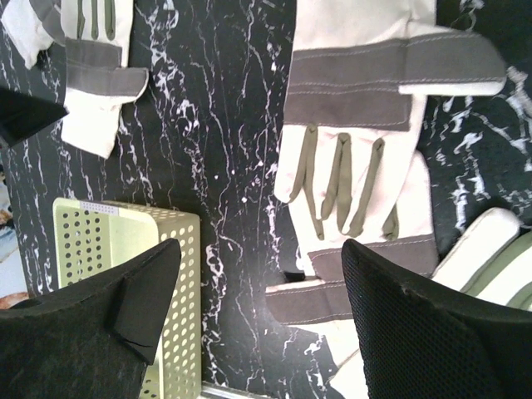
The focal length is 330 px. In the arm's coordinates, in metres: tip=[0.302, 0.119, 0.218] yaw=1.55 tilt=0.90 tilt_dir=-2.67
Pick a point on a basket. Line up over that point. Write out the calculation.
Basket: at (98, 234)
Spot straight below the gripper: (359, 208)
Gap right in the picture ≈ -0.406 m
Gap up in the picture ≈ -0.069 m
Picture right, in the arm's axes = (cos(yaw), sin(yaw)) = (cos(1.55), sin(1.55)) = (0.021, 1.000)
Picture up, in the arm's axes = (-sin(yaw), cos(yaw)) = (-1.000, 0.021)
Move = gap right * picture right + gap up * picture up = -0.406 * (0.021, 1.000) + (-0.069) * (-1.000, 0.021) = (0.060, -0.407) m
New position = tip + move = (0.302, 0.119) + (0.060, -0.407) = (0.362, -0.288) m
Distance to move = sqrt(0.060^2 + (-0.407)^2) = 0.411 m
Lined up before the move (within 0.02 m)? 0.411 >= 0.02, so no
